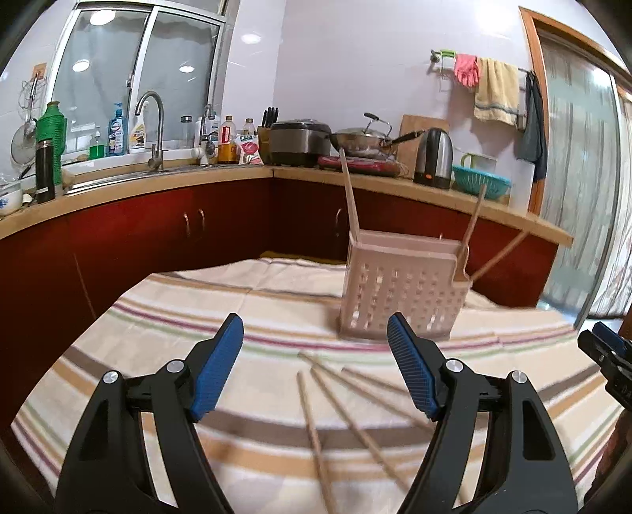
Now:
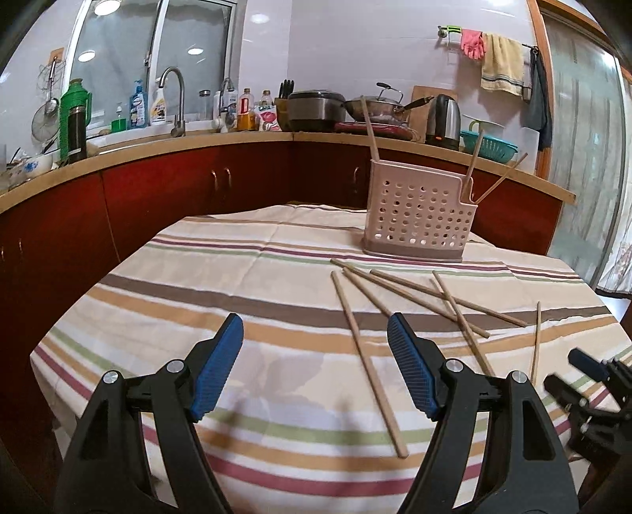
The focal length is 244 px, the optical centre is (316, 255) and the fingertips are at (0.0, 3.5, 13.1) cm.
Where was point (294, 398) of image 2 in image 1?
out of view
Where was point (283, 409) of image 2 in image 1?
out of view
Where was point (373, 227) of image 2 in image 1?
[350, 314]
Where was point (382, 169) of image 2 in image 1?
[362, 253]
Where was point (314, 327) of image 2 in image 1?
[275, 446]
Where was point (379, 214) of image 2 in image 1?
[357, 301]
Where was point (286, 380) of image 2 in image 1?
[244, 504]
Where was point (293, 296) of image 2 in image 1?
[255, 403]
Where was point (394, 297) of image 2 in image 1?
[366, 405]
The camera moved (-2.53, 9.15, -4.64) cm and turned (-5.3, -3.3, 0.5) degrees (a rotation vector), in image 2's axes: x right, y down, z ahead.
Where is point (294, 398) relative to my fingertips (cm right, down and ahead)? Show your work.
In image 1: out of view, so can't triangulate
Depth by eye ≈ 16.8 cm
Right of the camera ≈ -1.7 cm
Down from the camera ≈ 11.3 cm
Offset = (right, down, depth) − fingertips = (-1.7, 11.3, 16.8) − (0.0, 3.5, 13.1) = (-1.7, 7.8, 3.7) cm
If I closed now, would that point be between the fingertips? no
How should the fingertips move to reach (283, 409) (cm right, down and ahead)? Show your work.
In image 1: out of view, so can't triangulate
Depth by eye ≈ 15.8 cm
Right of the camera ≈ -2.6 cm
Down from the camera ≈ 11.7 cm
Offset = (right, down, depth) − fingertips = (-2.6, 11.7, 15.8) − (0.0, 3.5, 13.1) = (-2.6, 8.2, 2.7) cm
If I closed now, would that point be between the fingertips? no
